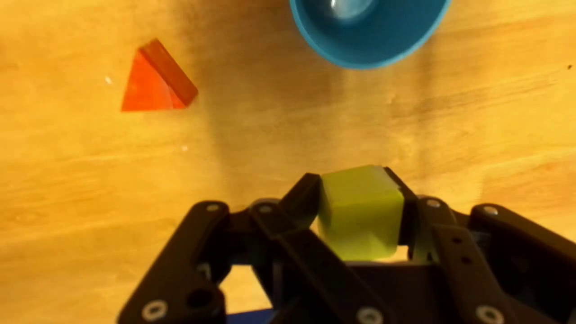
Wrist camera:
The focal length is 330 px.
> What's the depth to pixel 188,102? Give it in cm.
24.6 centimeters, roughly.
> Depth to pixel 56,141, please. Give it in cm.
Its depth is about 28.9 centimeters.
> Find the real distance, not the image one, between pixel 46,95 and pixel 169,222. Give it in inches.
roughly 5.9 inches
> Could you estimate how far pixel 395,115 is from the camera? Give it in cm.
Roughly 28.1 centimeters from the viewpoint.
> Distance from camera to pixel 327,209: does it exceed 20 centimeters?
No
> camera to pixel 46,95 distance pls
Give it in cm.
It's roughly 27.1 centimeters from the lens.
